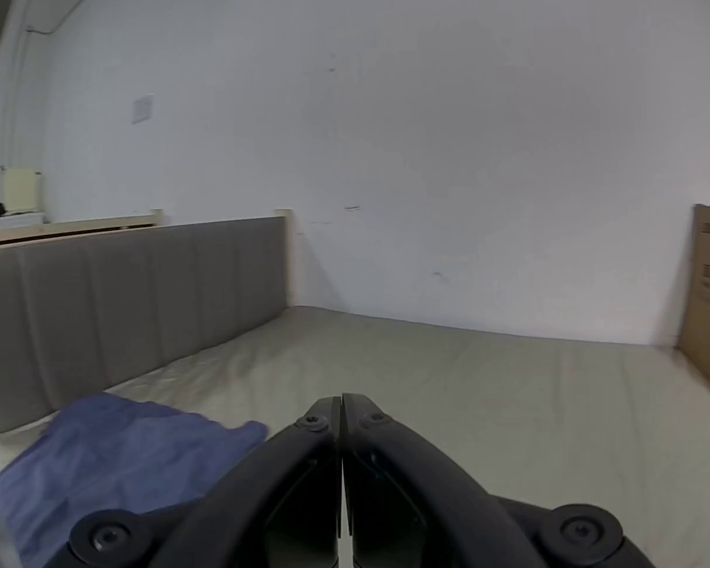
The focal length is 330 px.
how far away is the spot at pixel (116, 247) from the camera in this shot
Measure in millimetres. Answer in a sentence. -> The distance from the camera to the spot at pixel (116, 247) is 601 millimetres.
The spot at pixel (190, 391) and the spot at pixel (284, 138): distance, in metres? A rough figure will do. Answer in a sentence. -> The Euclidean distance from the spot at pixel (190, 391) to the spot at pixel (284, 138) measures 1.03 metres.
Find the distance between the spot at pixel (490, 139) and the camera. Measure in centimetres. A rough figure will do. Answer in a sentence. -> Measured from the camera, the spot at pixel (490, 139) is 94 centimetres away.
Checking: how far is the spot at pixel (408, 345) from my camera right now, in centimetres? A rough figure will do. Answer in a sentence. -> The range from the camera to the spot at pixel (408, 345) is 98 centimetres.
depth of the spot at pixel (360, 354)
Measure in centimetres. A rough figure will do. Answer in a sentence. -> From the lens, the spot at pixel (360, 354) is about 92 centimetres away.
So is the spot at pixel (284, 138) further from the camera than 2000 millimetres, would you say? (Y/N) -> N
